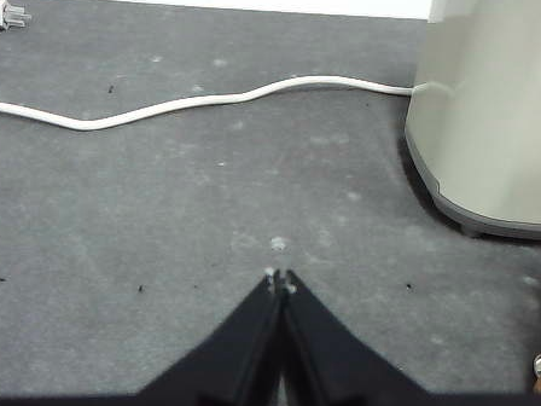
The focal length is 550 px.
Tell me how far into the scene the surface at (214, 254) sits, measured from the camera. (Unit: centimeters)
32.5 cm
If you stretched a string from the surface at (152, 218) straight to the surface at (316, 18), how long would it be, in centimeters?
45.6 cm
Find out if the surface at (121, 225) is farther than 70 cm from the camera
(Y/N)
N
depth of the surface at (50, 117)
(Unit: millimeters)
439 mm
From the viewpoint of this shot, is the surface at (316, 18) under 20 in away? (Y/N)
N
